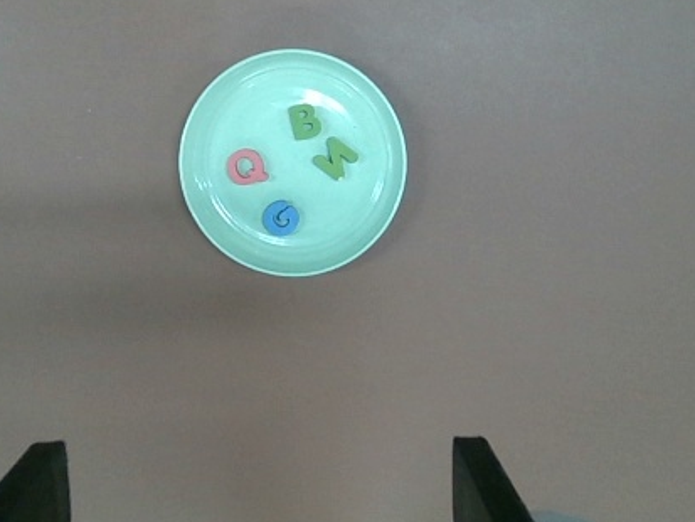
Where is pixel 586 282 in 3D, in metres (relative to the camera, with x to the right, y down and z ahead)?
(0.218, 0.018, 0.614)

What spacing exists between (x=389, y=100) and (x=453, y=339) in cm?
23.0

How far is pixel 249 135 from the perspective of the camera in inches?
22.59

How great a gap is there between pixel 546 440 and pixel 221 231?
369 millimetres

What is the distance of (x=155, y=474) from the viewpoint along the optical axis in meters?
0.658

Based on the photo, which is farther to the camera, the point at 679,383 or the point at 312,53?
the point at 679,383

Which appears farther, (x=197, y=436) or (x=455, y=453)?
(x=197, y=436)

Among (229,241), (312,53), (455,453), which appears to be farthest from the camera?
(229,241)

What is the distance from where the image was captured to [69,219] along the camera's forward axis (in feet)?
1.949

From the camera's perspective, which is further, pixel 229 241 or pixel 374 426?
pixel 374 426

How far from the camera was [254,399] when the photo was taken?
25.17 inches

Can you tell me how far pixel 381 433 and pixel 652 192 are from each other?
33.5 cm

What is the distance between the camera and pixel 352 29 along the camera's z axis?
556 millimetres

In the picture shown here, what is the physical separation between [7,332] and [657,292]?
0.617 meters

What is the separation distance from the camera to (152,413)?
642 mm

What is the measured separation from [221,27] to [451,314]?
0.334 meters

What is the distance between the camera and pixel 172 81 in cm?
56.5

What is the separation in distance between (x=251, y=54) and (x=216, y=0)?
0.056m

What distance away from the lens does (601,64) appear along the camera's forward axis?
567 millimetres

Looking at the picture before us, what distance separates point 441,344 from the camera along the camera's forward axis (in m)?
0.627

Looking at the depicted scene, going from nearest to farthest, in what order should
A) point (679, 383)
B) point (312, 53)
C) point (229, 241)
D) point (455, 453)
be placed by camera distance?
point (455, 453) < point (312, 53) < point (229, 241) < point (679, 383)

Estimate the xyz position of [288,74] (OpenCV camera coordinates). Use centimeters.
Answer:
(-5.2, -16.3, 56.0)

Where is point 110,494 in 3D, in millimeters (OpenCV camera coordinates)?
(-242, 237, 663)
